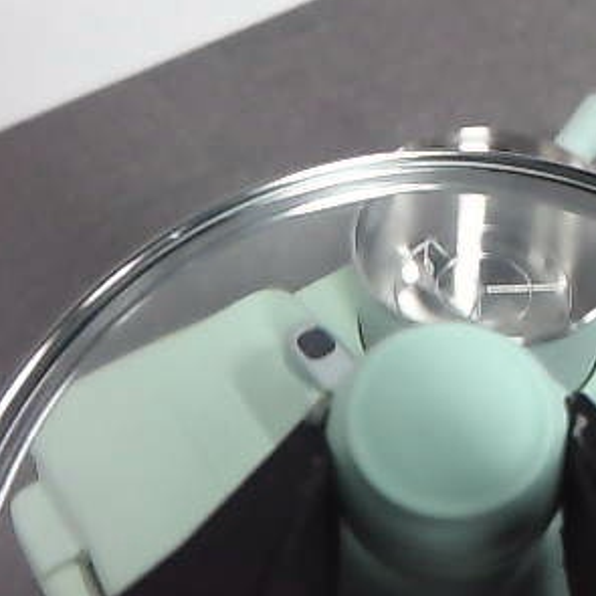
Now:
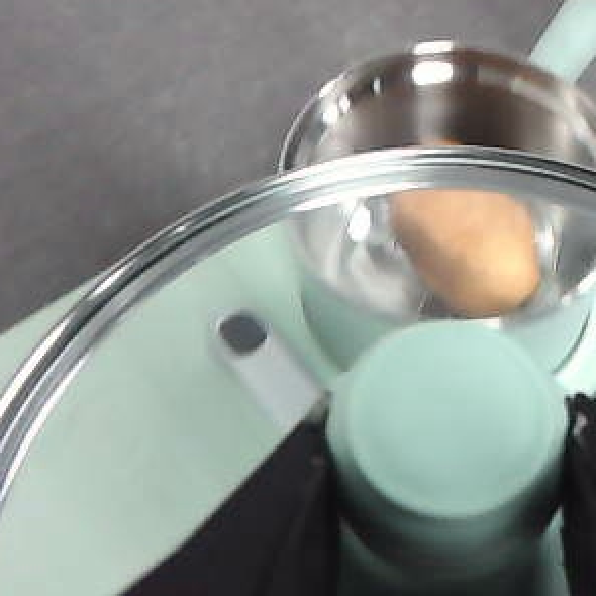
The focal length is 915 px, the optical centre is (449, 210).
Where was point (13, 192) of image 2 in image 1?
[117, 250]
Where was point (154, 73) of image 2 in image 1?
[236, 157]
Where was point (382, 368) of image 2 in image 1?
moved
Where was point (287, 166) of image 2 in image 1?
[355, 214]
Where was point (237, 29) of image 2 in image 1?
[306, 122]
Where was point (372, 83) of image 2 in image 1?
hidden
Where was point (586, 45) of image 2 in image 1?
out of view
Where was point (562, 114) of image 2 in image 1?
hidden
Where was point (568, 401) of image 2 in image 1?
on the gripper
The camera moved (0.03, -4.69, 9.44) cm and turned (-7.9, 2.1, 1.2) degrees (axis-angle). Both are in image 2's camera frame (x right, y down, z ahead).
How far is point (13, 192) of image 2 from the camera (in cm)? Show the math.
Same point in image 1: (117, 250)
Lens distortion: small
Corrected for the turn = (117, 250) rotated by (7.9, -2.1, -1.2) degrees = (77, 131)
Shift in x = 77 - 13 = 64 px
Pixels from centre = 77 - 449 = -372 px
Depth = (focal length * move right - pixels from centre * move ahead) / shift = (915 * 0.03 - (-372) * 9.44) / 64 = (27.45 - (-3511.68)) / 64 = 3539.13 / 64 = 55.3 cm
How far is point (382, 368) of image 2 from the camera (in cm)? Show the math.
Same point in image 1: it moved, so can't triangulate
Depth ~ 11.0 cm
